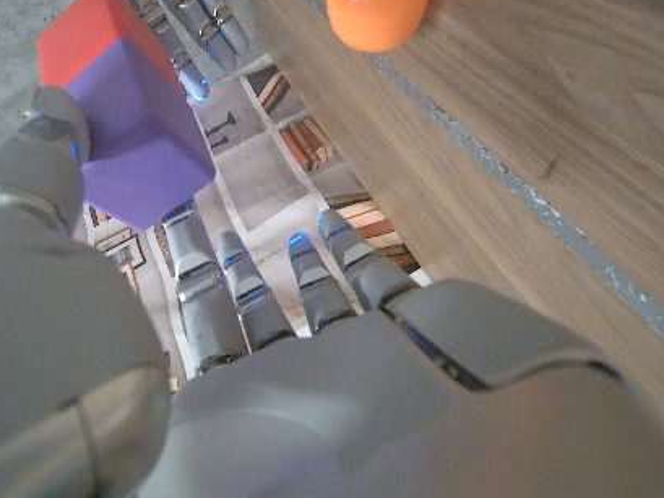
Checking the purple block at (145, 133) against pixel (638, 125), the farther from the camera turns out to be pixel (638, 125).
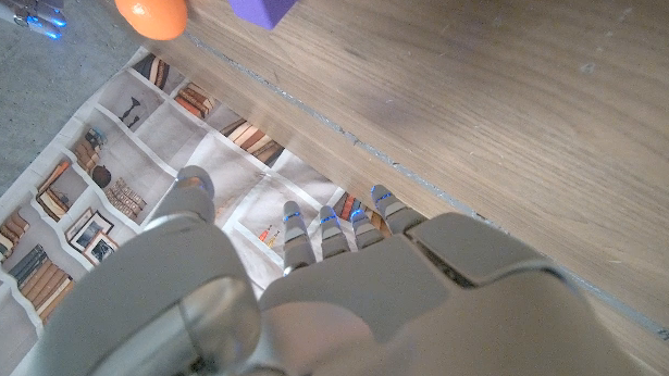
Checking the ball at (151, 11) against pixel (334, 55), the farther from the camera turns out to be the ball at (151, 11).
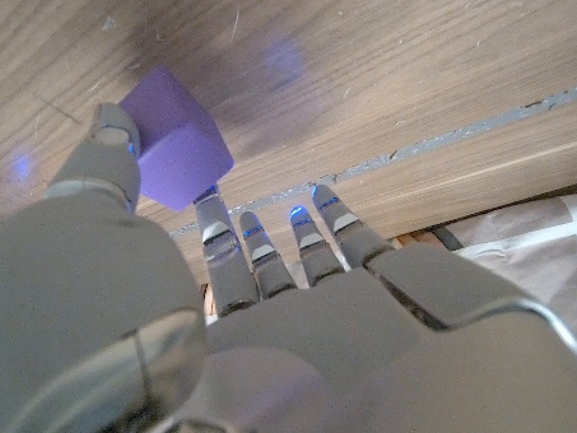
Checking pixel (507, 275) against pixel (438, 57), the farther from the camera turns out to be pixel (507, 275).
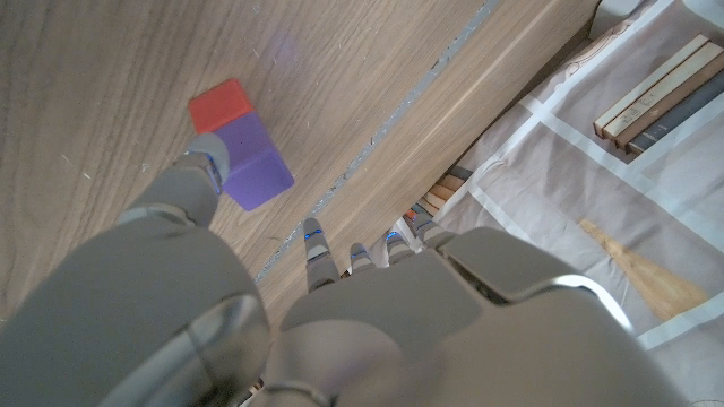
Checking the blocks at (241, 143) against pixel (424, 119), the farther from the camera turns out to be pixel (424, 119).
